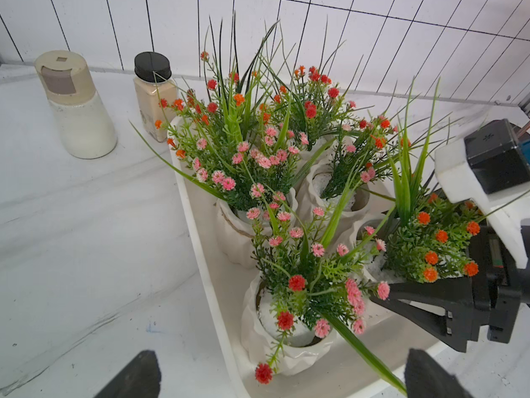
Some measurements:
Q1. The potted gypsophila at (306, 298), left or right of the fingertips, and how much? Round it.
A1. For the potted gypsophila at (306, 298): 2 cm to the right.

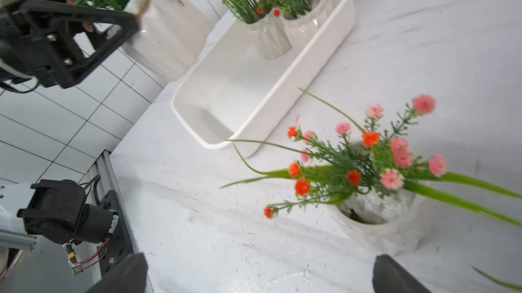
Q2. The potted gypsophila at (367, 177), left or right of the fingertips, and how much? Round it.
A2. For the potted gypsophila at (367, 177): 8 cm to the right.

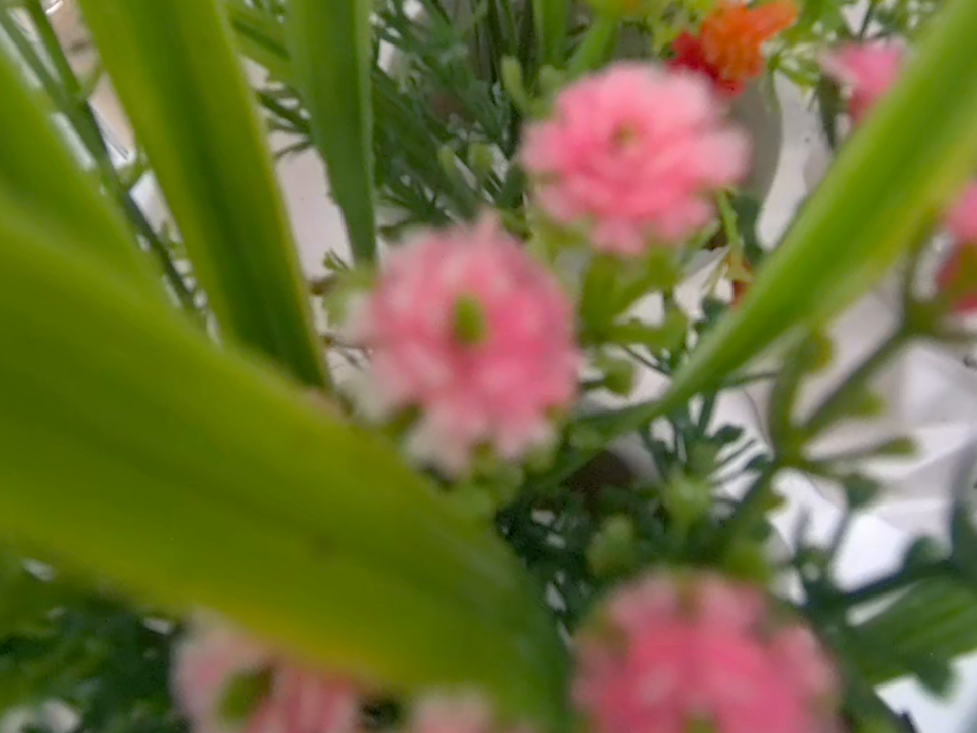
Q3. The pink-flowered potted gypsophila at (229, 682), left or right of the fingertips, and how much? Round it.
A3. For the pink-flowered potted gypsophila at (229, 682): 2 cm to the left.

